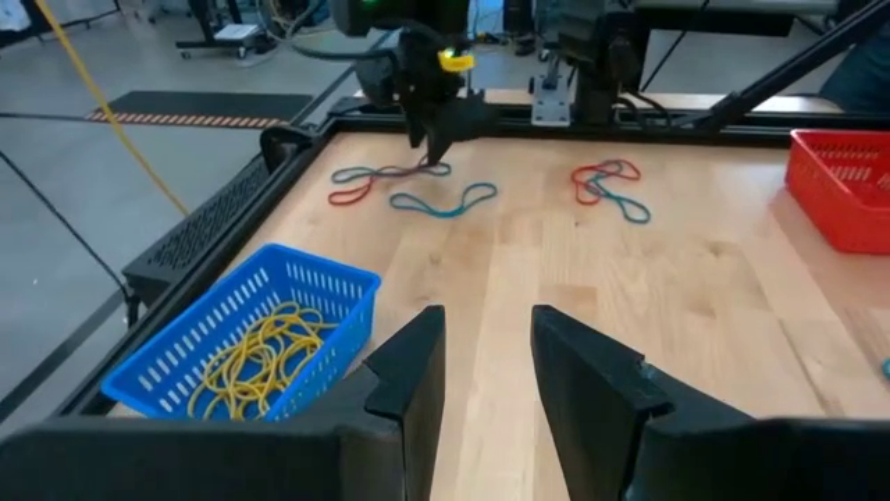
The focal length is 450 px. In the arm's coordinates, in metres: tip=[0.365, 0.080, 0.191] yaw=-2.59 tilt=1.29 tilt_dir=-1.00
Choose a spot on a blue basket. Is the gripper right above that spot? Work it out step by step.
Blue basket: pixel (282, 276)
Where the gripper would land: below the picture
Gap right in the picture ≈ -0.157 m
Gap up in the picture ≈ 0.213 m
Picture right, in the arm's axes = (cos(yaw), sin(yaw)) = (cos(-2.59), sin(-2.59)) = (-0.852, -0.524)
Picture up, in the arm's axes = (-sin(yaw), cos(yaw)) = (0.524, -0.852)
Move = gap right * picture right + gap up * picture up = -0.157 * (-0.852, -0.524) + 0.213 * (0.524, -0.852) = (0.245, -0.099) m
Goal = tip + move = (0.365, 0.080) + (0.245, -0.099) = (0.610, -0.019) m
Distance to move = sqrt(0.245^2 + (-0.099)^2) = 0.264 m
Lined up (within 0.02 m)? 0.264 >= 0.02, so no
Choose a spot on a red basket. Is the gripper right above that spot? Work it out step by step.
Red basket: pixel (848, 206)
Where the gripper would land: below the picture
Gap right in the picture ≈ 0.329 m
Gap up in the picture ≈ 0.260 m
Picture right, in the arm's axes = (cos(yaw), sin(yaw)) = (cos(-2.59), sin(-2.59)) = (-0.852, -0.524)
Picture up, in the arm's axes = (-sin(yaw), cos(yaw)) = (0.524, -0.852)
Move = gap right * picture right + gap up * picture up = 0.329 * (-0.852, -0.524) + 0.260 * (0.524, -0.852) = (-0.144, -0.394) m
Goal = tip + move = (0.365, 0.080) + (-0.144, -0.394) = (0.221, -0.314) m
Distance to move = sqrt((-0.144)^2 + (-0.394)^2) = 0.419 m
Lined up (within 0.02 m)? 0.419 >= 0.02, so no
